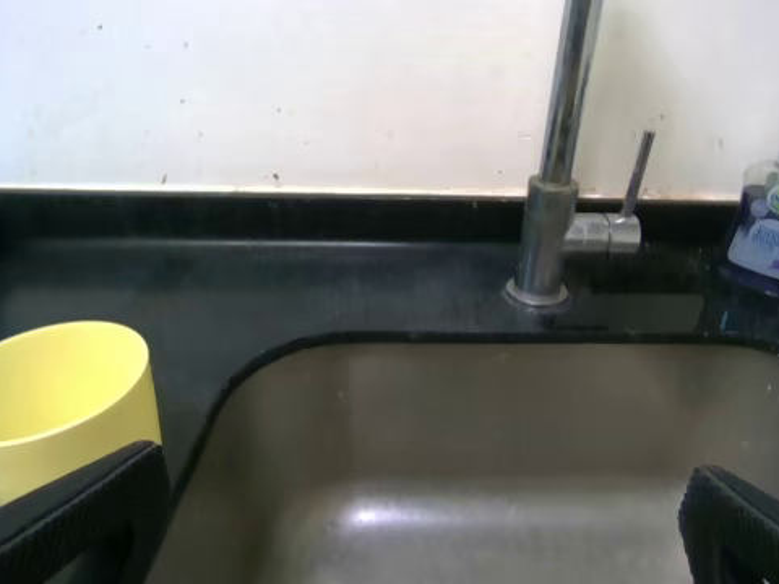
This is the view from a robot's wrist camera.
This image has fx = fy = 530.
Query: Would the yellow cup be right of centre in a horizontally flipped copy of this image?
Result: yes
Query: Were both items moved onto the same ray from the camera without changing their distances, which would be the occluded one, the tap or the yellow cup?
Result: the tap
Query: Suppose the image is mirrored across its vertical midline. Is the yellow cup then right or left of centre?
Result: right
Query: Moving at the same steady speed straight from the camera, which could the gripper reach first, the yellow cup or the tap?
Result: the yellow cup
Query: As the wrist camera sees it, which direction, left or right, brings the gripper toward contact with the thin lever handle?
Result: right
